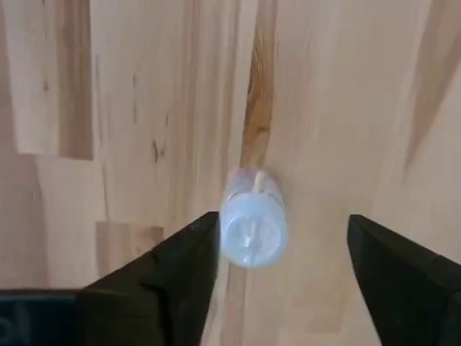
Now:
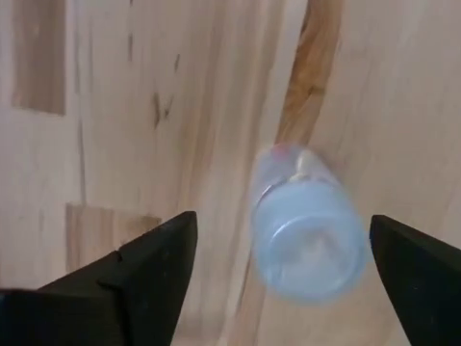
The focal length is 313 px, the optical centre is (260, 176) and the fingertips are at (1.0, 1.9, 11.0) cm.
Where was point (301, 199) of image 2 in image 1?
[252, 203]
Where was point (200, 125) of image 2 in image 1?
[186, 160]
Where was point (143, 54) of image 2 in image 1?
[144, 116]
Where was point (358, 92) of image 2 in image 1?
[293, 128]
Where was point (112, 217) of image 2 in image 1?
[129, 229]
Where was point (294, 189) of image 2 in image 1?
[248, 195]
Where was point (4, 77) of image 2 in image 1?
[53, 138]
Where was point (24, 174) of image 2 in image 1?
[66, 203]
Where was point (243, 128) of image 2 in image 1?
[215, 159]
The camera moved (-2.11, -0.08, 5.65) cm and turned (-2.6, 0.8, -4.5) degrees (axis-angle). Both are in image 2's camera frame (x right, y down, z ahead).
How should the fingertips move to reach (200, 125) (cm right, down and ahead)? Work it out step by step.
In image 1: (186, 160)
Lens distortion: small
Corrected for the turn = (186, 160) rotated by (2.6, -0.8, 4.5) degrees = (183, 140)
Parallax in x = 183 - 200 = -17 px
Pixels from centre = 183 - 260 = -77 px
Depth = (focal length * move right - pixels from centre * move ahead) / parallax = (313 * (-2.11) - (-77) * 5.65) / (-17) = (-660.43 - (-435.05)) / (-17) = -225.38 / (-17) = 13.3 cm
Right of the camera = (x - centre x) * depth / focal length = (200 - 260) * 13.3 / 313 = -2.5 cm
Down from the camera = (y - centre y) * depth / focal length = (125 - 176) * 13.3 / 313 = -2.2 cm
Offset = (right, down, depth) - fingertips = (-2.5, -2.2, 13.3) - (1.0, 1.9, 11.0) = (-3.5, -4.1, 2.3) cm
Between the fingers? no
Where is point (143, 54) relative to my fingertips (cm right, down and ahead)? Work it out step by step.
In image 1: (144, 116)
Lens distortion: small
Corrected for the turn = (144, 116) rotated by (2.6, -0.8, 4.5) degrees = (143, 92)
Parallax in y = 92 - 54 = 38 px
Pixels from centre = 92 - 176 = -84 px
Depth = (focal length * move down - pixels from centre * move ahead) / parallax = (313 * (-0.08) - (-84) * 5.65) / 38 = (-25.04 - (-474.6)) / 38 = 449.56 / 38 = 11.8 cm
Right of the camera = (x - centre x) * depth / focal length = (143 - 260) * 11.8 / 313 = -4.4 cm
Down from the camera = (y - centre y) * depth / focal length = (54 - 176) * 11.8 / 313 = -4.6 cm
Offset = (right, down, depth) - fingertips = (-4.4, -4.6, 11.8) - (1.0, 1.9, 11.0) = (-5.4, -6.5, 0.8) cm
Between the fingers? no
